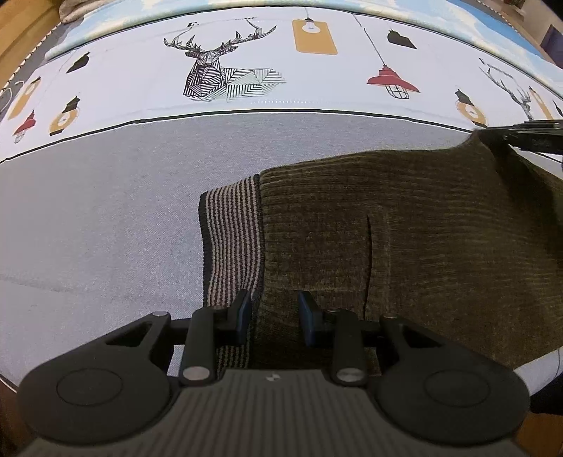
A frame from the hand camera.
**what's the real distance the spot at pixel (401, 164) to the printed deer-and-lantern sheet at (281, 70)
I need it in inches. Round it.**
About 9 in

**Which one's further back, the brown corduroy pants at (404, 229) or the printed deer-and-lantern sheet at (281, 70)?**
The printed deer-and-lantern sheet

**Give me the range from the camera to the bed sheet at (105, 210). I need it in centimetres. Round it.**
About 23 cm

